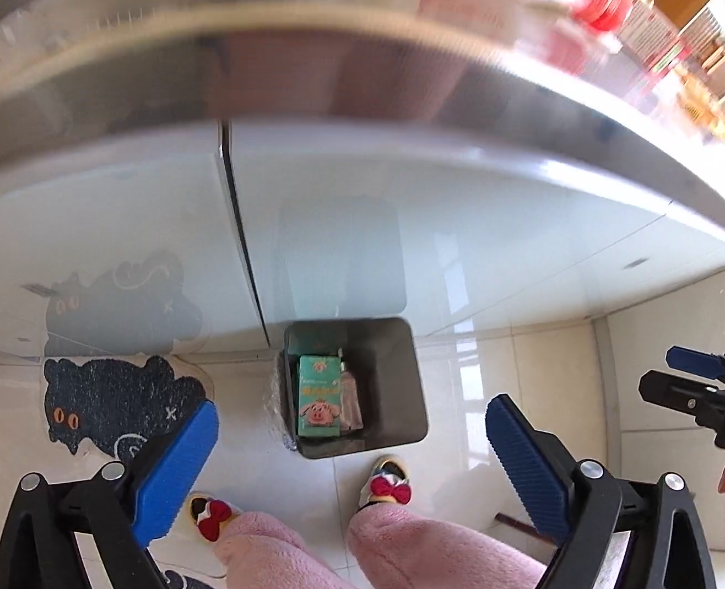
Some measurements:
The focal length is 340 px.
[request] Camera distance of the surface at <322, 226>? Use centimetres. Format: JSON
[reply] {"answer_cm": 21.8}
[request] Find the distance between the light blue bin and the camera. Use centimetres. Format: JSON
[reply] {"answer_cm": null}
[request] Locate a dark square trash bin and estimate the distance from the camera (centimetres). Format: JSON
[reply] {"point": [412, 392], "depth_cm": 50.4}
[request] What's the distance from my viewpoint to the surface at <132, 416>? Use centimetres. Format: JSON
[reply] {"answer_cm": 67.9}
